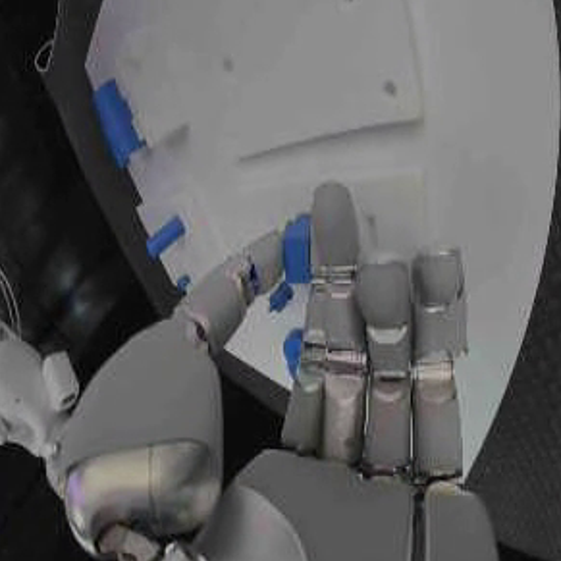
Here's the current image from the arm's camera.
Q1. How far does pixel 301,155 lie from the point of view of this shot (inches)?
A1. The camera is 4.9 inches from pixel 301,155.

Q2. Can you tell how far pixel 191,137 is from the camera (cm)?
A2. The camera is 17.1 centimeters from pixel 191,137.

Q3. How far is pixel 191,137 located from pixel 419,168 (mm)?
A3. Approximately 149 millimeters.

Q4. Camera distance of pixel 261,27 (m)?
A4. Close to 0.093 meters.

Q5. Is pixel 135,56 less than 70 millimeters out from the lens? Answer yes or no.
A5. no

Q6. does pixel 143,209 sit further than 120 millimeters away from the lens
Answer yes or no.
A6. yes

